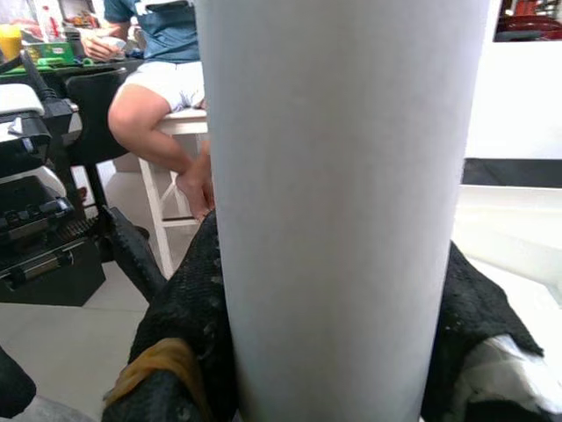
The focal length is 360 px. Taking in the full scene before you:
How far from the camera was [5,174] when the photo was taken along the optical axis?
15.0 centimetres

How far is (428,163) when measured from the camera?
52mm

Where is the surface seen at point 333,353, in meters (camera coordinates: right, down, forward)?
(0.007, 0.021, 0.052)

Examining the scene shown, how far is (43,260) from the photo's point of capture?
17.1 centimetres

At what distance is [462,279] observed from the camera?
0.063 m

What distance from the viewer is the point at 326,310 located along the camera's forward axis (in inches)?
1.99

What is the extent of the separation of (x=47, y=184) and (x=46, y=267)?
0.041 metres

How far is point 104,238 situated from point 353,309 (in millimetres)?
176

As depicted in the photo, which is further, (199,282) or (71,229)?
(71,229)

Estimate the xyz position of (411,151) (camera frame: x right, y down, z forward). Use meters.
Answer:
(0.018, -0.008, 0.050)

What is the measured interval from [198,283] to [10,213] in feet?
0.465

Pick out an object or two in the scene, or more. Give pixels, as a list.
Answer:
- leg (145, 119)
- person (168, 88)

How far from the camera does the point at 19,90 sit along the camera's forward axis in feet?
0.474

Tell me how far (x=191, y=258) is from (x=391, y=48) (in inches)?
1.94

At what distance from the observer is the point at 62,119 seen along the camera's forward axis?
6.34 inches

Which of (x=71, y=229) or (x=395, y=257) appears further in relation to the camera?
(x=71, y=229)

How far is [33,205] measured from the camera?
6.35 inches
